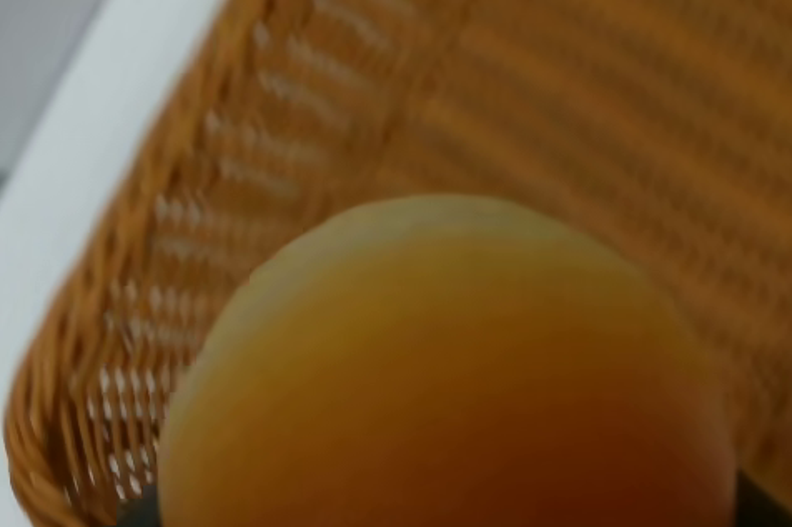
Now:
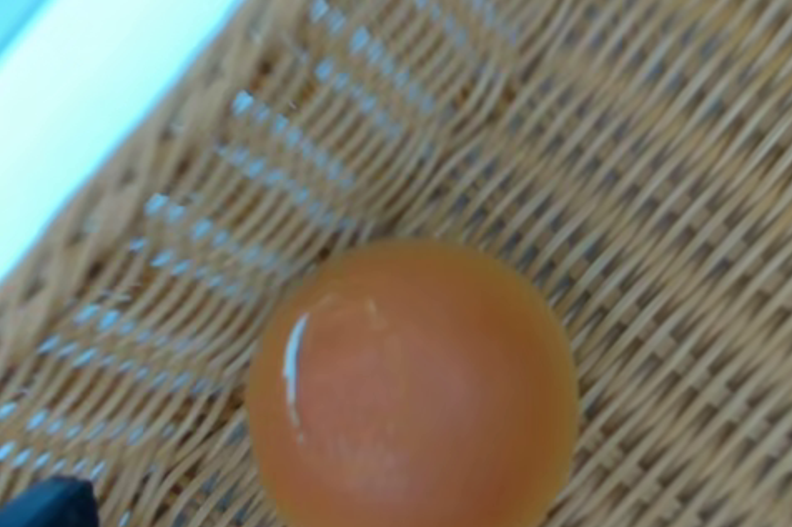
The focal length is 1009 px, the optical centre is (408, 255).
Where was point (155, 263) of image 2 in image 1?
[220, 166]
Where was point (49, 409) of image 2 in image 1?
[165, 287]
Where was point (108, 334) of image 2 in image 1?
[197, 225]
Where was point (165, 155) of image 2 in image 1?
[210, 83]
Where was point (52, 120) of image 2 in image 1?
[132, 77]
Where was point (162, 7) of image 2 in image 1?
out of view
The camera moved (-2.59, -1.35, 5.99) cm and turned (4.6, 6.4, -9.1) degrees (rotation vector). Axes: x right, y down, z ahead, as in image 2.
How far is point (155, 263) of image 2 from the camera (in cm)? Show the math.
Match in image 1: (220, 166)
Lens distortion: small
Without the rotation = (220, 166) rotated by (-4.6, -6.4, 9.1) degrees = (113, 207)
Disparity in y = 207 - 263 = -56 px
Pixels from centre = 207 - 255 = -48 px
Depth = (focal length * move down - pixels from centre * move ahead) / disparity = (1009 * (-1.35) - (-48) * 5.99) / (-56) = (-1362.15 - (-287.52)) / (-56) = -1074.63 / (-56) = 19.2 cm
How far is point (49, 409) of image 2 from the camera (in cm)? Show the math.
Match in image 1: (165, 287)
Lens distortion: small
Without the rotation = (165, 287) rotated by (-4.6, -6.4, 9.1) degrees = (32, 321)
Disparity in y = 321 - 409 = -88 px
Pixels from centre = 321 - 255 = 66 px
Depth = (focal length * move down - pixels from centre * move ahead) / disparity = (1009 * (-1.35) - 66 * 5.99) / (-88) = (-1362.15 - 395.34) / (-88) = -1757.49 / (-88) = 20.0 cm
